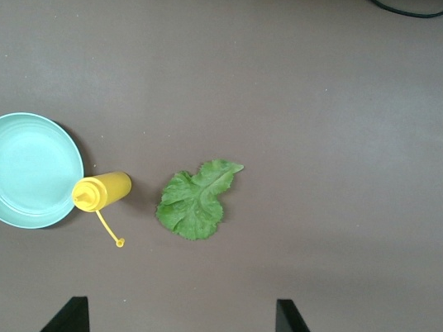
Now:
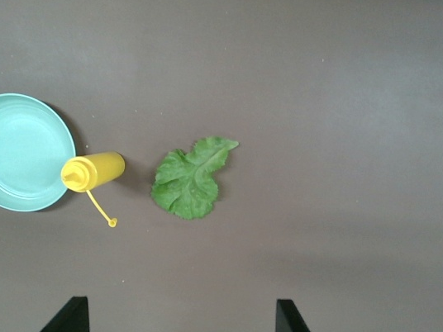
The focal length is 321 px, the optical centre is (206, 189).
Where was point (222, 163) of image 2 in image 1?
[228, 186]
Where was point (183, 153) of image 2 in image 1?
[190, 175]
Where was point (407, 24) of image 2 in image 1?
[405, 58]
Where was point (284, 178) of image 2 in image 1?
[287, 202]
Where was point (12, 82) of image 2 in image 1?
[24, 101]
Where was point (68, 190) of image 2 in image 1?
[75, 209]
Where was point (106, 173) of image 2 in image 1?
[114, 193]
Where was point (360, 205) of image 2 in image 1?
[361, 229]
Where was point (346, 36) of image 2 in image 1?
[348, 68]
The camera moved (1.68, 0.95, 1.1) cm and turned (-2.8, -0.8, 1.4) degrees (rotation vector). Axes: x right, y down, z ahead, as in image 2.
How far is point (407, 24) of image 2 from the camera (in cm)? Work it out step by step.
Match in image 1: (405, 58)
Lens distortion: small
Without the rotation = (405, 58) rotated by (2.8, 0.8, -1.4) degrees = (412, 33)
Parallax in y = 33 - 24 = 9 px, too small to triangulate
Depth ≈ 49.7 cm
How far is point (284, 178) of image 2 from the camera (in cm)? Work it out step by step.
Match in image 1: (287, 202)
Lens distortion: small
Without the rotation = (287, 202) rotated by (2.8, 0.8, -1.4) degrees = (292, 184)
Parallax in x = 292 - 284 = 8 px, too small to triangulate
Depth ≈ 55.1 cm
